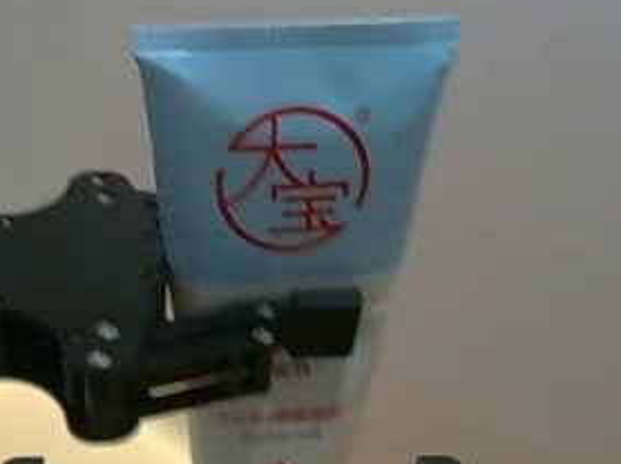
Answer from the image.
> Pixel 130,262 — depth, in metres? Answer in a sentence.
The distance from the camera to pixel 130,262 is 0.23 metres.
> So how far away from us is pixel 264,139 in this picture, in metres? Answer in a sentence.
Seen from the camera, pixel 264,139 lies at a depth of 0.21 metres.
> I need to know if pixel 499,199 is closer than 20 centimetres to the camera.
No.
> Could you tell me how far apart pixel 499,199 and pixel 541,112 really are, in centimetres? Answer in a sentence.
distance from pixel 499,199 to pixel 541,112 is roughly 5 centimetres
